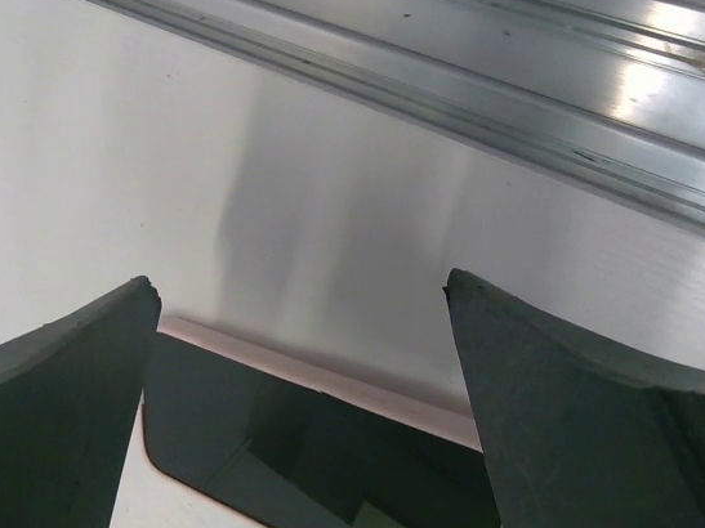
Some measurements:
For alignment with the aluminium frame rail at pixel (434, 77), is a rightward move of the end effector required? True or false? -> true
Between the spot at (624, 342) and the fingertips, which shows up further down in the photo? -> the spot at (624, 342)
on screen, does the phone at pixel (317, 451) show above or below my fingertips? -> below
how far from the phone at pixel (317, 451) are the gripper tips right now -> 7.0 cm
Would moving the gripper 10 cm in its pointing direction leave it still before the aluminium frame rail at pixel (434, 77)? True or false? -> false
